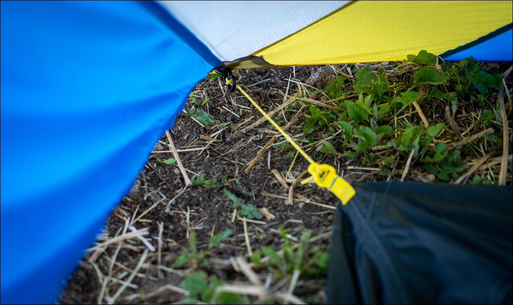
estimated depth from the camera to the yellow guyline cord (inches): 27
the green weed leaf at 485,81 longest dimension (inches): 2
